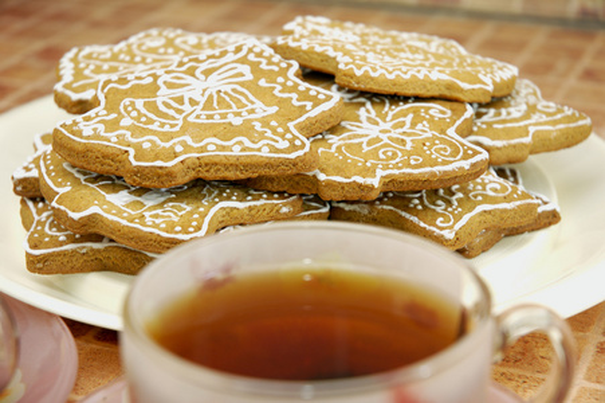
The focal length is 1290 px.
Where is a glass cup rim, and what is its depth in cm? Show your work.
Position in the image: (295, 384)
Edges: (124, 325), (491, 317)
Span in the image = sqrt((491 - 124)**2 + (325 - 317)**2) = 367 px
Actual span ~ 8.5 cm
Depth = focal length * actual span / span in the image = 1290 * 8.5 / 367 = 29.9 cm
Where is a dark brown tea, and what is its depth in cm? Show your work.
Position in the image: (309, 324)
Edges: (150, 327), (462, 324)
Span in the image = sqrt((462 - 150)**2 + (327 - 324)**2) = 312 px
Actual span ~ 7.8 cm
Depth = focal length * actual span / span in the image = 1290 * 7.8 / 312 = 32.2 cm
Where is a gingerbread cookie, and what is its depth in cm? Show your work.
Position in the image: (203, 121)
Edges: (52, 140), (340, 102)
Span in the image = sqrt((340 - 52)**2 + (140 - 102)**2) = 290 px
Actual span ~ 10.3 cm
Depth = focal length * actual span / span in the image = 1290 * 10.3 / 290 = 45.8 cm
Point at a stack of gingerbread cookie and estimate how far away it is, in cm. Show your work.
Position in the image: (283, 141)
Edges: (18, 169), (589, 121)
Span in the image = sqrt((589 - 18)**2 + (169 - 121)**2) = 573 px
Actual span ~ 20.9 cm
Depth = focal length * actual span / span in the image = 1290 * 20.9 / 573 = 47.1 cm
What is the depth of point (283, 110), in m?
0.47
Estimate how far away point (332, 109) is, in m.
0.47
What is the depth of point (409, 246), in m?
0.33
